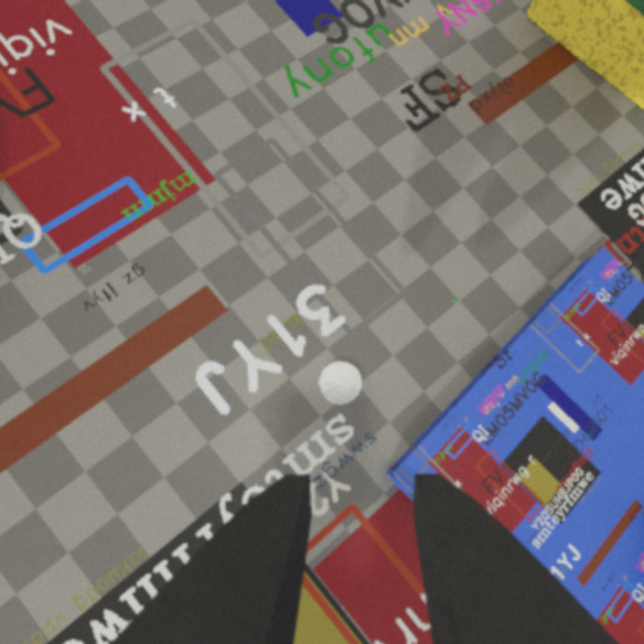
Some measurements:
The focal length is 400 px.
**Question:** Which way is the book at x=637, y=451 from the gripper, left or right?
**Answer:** Right.

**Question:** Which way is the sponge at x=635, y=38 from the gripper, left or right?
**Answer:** Right.

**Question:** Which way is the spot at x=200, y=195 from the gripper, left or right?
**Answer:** Left.

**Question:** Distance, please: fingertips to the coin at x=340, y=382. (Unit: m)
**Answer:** 0.079 m.

